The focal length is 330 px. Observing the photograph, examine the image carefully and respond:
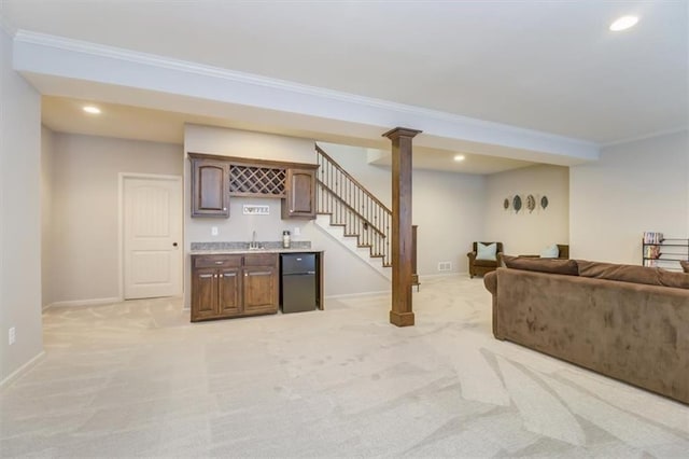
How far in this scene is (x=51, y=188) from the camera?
4879 mm

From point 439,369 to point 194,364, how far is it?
2.12 metres

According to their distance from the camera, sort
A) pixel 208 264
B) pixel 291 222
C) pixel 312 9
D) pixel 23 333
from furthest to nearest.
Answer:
pixel 291 222 → pixel 208 264 → pixel 23 333 → pixel 312 9

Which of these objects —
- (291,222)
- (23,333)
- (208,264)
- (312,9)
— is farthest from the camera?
(291,222)

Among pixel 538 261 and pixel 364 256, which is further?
pixel 364 256

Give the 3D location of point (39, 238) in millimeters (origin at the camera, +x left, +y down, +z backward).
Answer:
(2740, 82, -2922)

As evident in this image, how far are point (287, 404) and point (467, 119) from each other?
13.5ft

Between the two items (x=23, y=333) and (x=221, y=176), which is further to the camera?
(x=221, y=176)

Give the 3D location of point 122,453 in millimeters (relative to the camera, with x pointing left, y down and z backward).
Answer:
(1181, 1187, -1729)

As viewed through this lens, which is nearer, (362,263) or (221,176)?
(221,176)

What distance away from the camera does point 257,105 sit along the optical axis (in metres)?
3.35

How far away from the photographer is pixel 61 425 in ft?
6.48

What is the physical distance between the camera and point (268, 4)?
2.22 meters

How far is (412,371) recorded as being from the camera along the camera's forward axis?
271cm

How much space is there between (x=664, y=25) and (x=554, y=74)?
0.84m

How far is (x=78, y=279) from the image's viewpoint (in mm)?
5125

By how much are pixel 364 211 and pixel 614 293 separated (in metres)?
4.39

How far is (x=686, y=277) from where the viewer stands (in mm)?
2268

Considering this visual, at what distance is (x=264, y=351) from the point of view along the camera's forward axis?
3162 mm

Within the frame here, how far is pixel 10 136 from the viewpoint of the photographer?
8.31ft

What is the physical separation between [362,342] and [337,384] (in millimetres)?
966

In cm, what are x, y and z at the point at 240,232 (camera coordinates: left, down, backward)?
(161, 4, -504)

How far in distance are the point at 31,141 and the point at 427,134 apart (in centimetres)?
412
